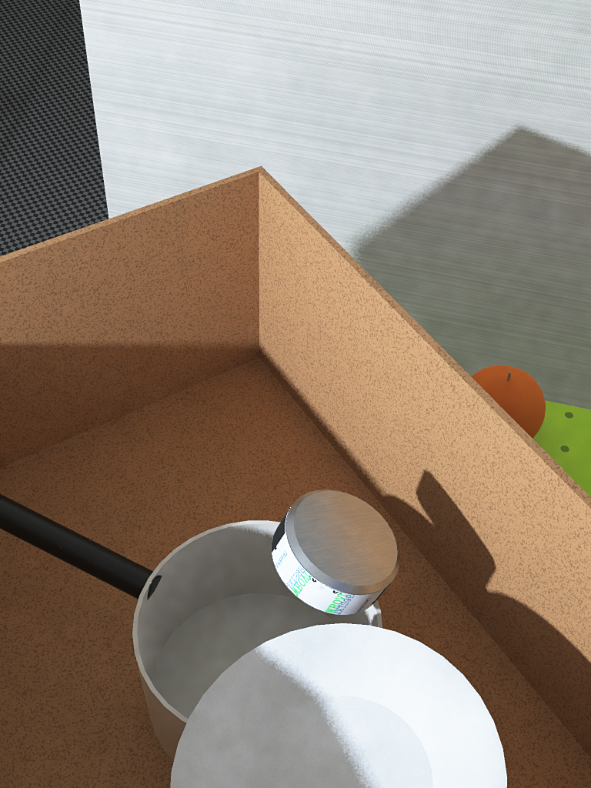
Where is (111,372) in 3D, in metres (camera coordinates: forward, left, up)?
(0.923, 0.160, 0.019)

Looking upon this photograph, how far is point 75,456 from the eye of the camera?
3.072 feet

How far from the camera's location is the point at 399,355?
77.7cm

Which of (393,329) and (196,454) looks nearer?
(393,329)

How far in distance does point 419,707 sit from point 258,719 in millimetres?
102

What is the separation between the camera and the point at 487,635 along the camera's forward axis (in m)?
0.826

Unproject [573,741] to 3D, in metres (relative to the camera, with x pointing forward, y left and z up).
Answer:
(0.769, -0.202, -0.252)

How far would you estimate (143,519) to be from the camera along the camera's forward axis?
893mm

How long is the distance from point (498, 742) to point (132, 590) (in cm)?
27.1

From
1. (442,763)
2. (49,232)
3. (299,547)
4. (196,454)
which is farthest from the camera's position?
(49,232)

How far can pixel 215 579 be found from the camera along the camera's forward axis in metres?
0.814

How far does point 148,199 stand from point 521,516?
80.9 cm

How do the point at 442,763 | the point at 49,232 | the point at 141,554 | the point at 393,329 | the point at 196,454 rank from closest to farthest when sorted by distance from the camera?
the point at 442,763
the point at 393,329
the point at 141,554
the point at 196,454
the point at 49,232

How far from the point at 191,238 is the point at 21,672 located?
366mm

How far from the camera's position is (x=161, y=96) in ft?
4.091

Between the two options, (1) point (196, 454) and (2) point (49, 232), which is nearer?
(1) point (196, 454)

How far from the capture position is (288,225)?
0.854m

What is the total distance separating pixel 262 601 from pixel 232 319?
267 millimetres

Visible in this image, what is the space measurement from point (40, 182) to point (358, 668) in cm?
231.9

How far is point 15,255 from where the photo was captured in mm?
787

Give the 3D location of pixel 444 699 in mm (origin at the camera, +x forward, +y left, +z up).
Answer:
(651, -92, -188)

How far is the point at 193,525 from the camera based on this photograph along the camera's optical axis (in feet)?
2.919
